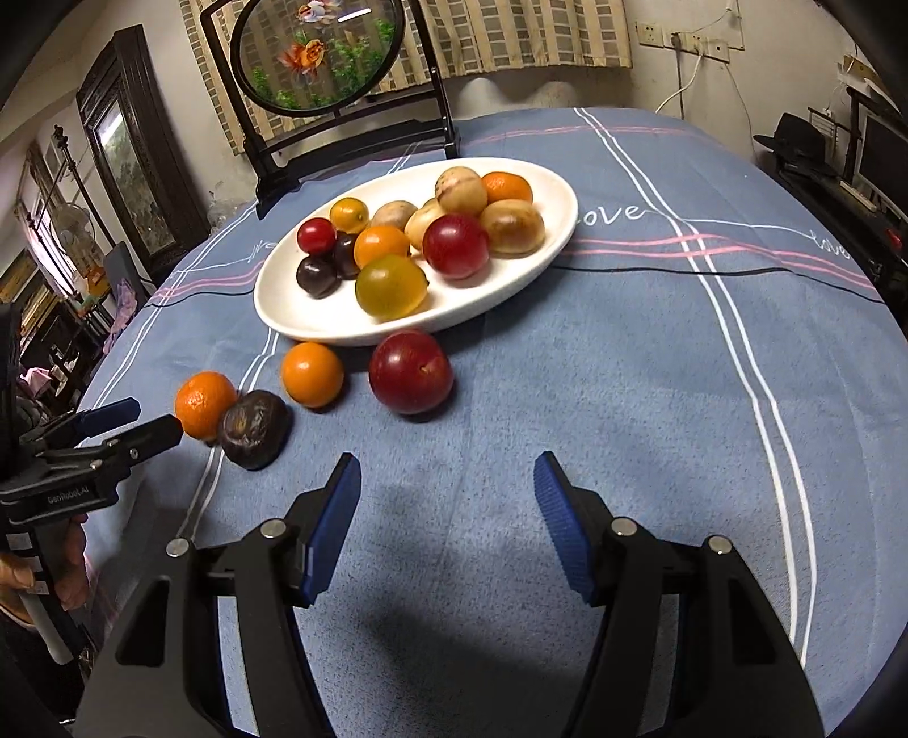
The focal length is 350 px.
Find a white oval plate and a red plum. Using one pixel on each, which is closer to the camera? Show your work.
White oval plate: at (284, 307), depth ≈ 23.7 cm
Red plum: at (410, 372), depth ≈ 14.9 cm
Comparison: 14.9 < 23.7
Closer: red plum
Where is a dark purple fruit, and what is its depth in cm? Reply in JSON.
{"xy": [254, 429], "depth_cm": 16.1}
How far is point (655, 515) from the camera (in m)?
0.108
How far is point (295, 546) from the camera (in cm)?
7.1
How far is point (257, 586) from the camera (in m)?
0.053
